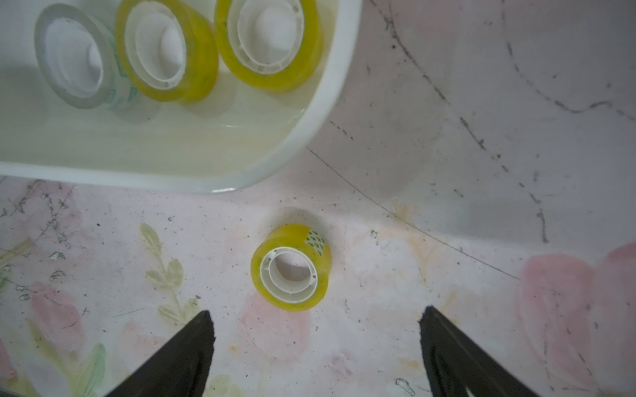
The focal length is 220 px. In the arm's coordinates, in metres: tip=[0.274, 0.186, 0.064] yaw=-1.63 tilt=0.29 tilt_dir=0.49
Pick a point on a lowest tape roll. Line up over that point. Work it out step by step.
Lowest tape roll: at (294, 244)
Spot straight below the gripper: (325, 272)
Offset right in the image: about -0.017 m
Offset up in the image: about 0.016 m
Image right, in the arm's axes = (cos(yaw), sin(yaw)) = (cos(-1.63), sin(-1.63)) = (-0.059, -0.998)
Image up, in the arm's axes = (-sin(yaw), cos(yaw)) = (0.998, -0.059)
Move = offset right * image right + offset up * image up = -0.017 * (-0.059, -0.998) + 0.016 * (0.998, -0.059) = (0.017, 0.016) m
Goal = tip + move = (0.274, 0.186) + (0.017, 0.016) = (0.291, 0.202) m
Distance to move = sqrt(0.017^2 + 0.016^2) = 0.023 m
Lined up already (within 0.02 m)? 0.023 >= 0.02, so no
